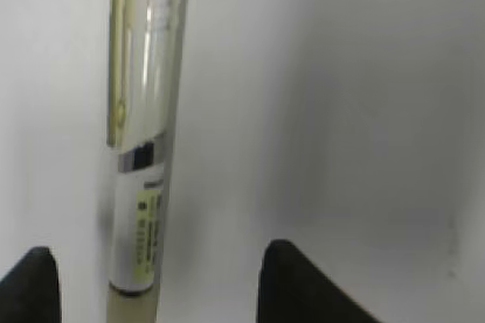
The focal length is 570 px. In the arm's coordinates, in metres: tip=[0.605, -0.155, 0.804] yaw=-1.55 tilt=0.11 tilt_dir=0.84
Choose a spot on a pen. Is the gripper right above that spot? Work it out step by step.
Pen: pixel (138, 220)
Spot straight below the gripper: (165, 244)
Error right in the image ≈ -0.006 m
Error up in the image ≈ 0.006 m
Image right, in the arm's axes = (cos(yaw), sin(yaw)) = (cos(-1.55), sin(-1.55)) = (0.021, -1.000)
Image up, in the arm's axes = (-sin(yaw), cos(yaw)) = (1.000, 0.021)
Move = error right × image right + error up × image up = -0.006 × (0.021, -1.000) + 0.006 × (1.000, 0.021) = (0.006, 0.006) m
Target = tip + move = (0.605, -0.155) + (0.006, 0.006) = (0.611, -0.149) m
Distance to move = √(0.006² + 0.006²) = 0.008 m
Lined up (within 0.02 m)? 0.008 < 0.02, so yes
